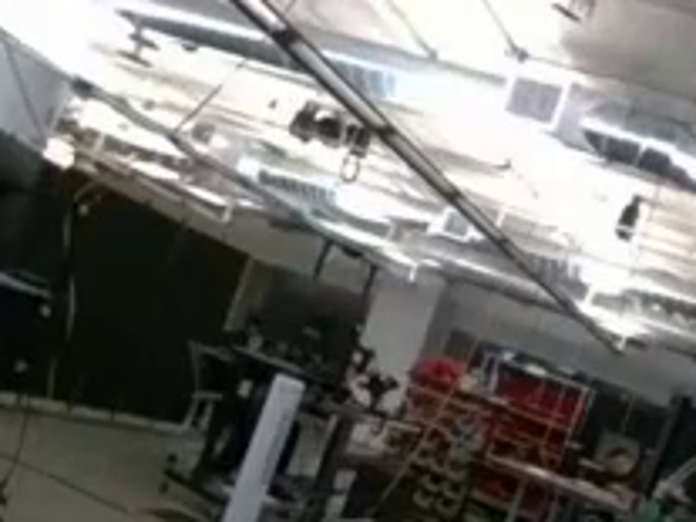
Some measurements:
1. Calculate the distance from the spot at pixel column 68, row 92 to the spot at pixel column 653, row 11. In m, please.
The spot at pixel column 68, row 92 and the spot at pixel column 653, row 11 sit about 2.638 m from each other.
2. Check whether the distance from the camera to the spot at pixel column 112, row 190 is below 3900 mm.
no
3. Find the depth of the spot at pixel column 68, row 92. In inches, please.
The camera is separated from the spot at pixel column 68, row 92 by 200.9 in.
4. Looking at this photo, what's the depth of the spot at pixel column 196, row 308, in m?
The spot at pixel column 196, row 308 sits 5.037 m from the camera.
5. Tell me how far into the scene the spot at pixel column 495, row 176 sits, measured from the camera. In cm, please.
The estimated depth of the spot at pixel column 495, row 176 from the camera is 490.7 cm.
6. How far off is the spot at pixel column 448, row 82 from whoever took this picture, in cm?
The distance from the camera to the spot at pixel column 448, row 82 is 487.4 cm.
